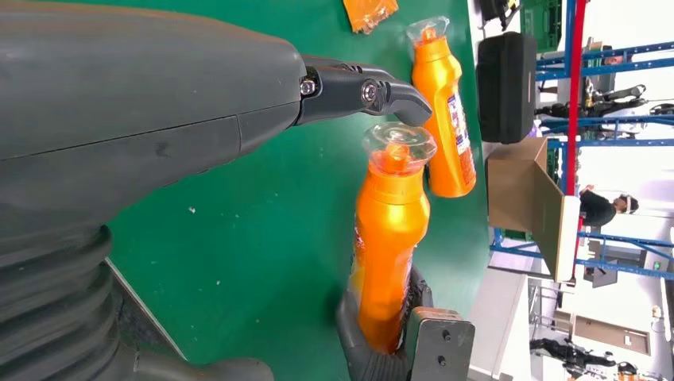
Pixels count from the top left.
Which of the spot at (122, 221) and the spot at (342, 266) is the camera farther from? It would be the spot at (342, 266).
Please determine how far apart the spot at (122, 221) and the spot at (342, 266) are. Just about 27.6 cm.
